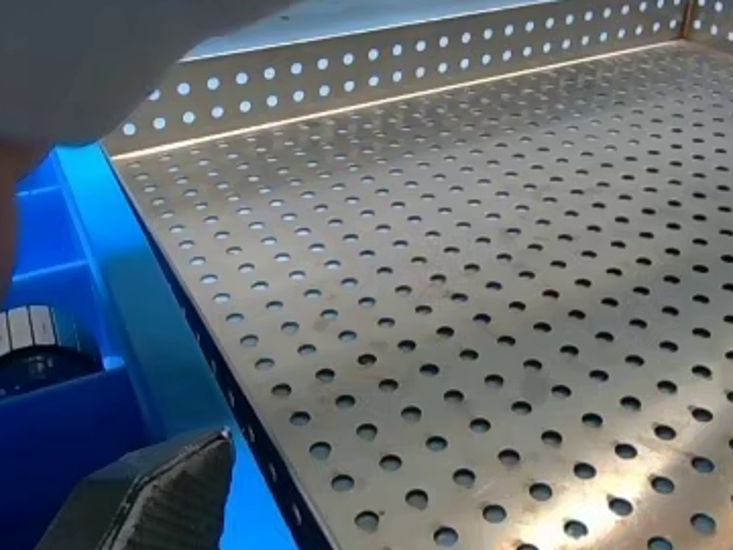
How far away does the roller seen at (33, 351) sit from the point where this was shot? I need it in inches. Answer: 8.7 inches
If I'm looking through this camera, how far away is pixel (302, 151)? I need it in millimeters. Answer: 446 millimeters
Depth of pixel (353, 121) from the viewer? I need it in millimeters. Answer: 481 millimeters
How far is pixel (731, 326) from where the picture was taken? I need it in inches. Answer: 11.6 inches
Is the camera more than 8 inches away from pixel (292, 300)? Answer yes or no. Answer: yes
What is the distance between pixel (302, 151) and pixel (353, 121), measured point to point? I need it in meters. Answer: 0.050 meters
